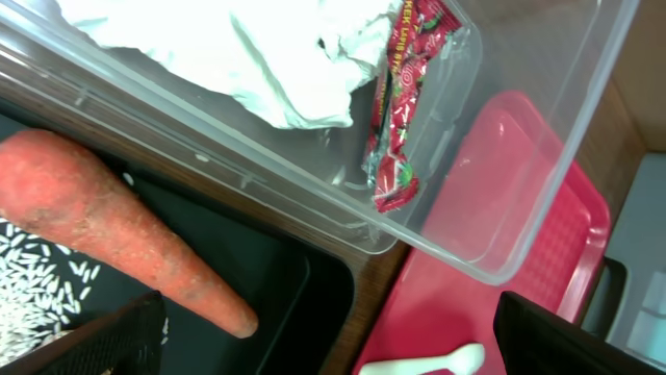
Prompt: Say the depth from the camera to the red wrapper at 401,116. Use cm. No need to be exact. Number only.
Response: 21

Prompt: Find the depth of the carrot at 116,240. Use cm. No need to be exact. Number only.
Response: 14

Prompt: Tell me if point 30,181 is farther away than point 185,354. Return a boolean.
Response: False

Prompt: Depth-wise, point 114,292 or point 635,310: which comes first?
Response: point 114,292

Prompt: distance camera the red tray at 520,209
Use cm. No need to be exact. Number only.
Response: 17

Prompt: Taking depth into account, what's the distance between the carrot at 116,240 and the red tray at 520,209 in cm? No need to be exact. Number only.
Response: 19

